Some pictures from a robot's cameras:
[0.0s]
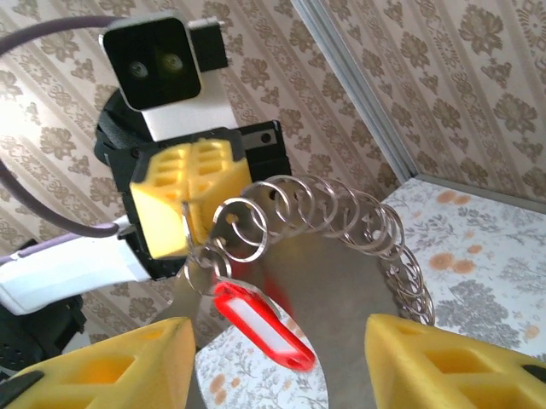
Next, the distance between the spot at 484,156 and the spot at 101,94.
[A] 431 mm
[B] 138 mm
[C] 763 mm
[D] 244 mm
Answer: [C]
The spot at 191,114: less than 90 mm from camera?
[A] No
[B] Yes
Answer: [A]
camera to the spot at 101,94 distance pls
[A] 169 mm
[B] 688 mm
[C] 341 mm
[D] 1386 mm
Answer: [B]
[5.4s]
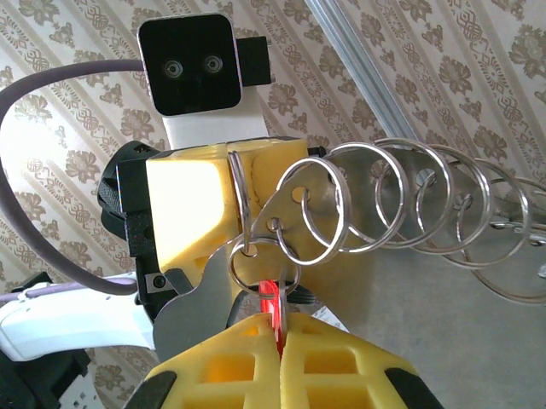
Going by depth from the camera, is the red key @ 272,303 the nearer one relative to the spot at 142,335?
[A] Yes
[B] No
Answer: [A]
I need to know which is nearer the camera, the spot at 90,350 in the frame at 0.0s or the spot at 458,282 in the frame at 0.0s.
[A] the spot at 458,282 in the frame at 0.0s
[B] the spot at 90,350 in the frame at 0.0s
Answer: [B]
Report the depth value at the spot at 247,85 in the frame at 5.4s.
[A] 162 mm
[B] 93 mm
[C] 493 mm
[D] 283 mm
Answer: [A]
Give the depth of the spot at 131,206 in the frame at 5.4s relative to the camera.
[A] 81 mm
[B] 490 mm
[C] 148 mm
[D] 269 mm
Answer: [C]
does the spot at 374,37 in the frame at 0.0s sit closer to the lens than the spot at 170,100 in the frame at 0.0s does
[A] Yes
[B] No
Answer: [B]
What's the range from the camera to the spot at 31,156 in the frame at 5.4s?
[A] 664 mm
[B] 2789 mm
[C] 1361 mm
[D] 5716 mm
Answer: [A]
